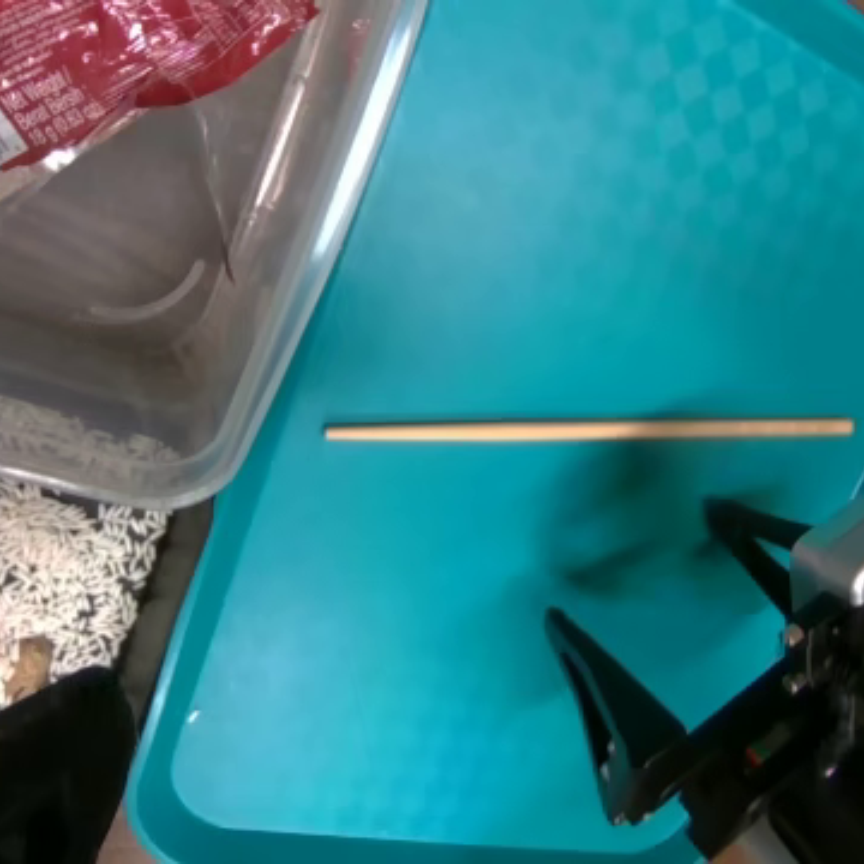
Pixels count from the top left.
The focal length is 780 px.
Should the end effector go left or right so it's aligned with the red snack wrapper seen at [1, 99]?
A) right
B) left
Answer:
B
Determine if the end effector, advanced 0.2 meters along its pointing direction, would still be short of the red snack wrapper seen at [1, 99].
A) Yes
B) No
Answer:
B
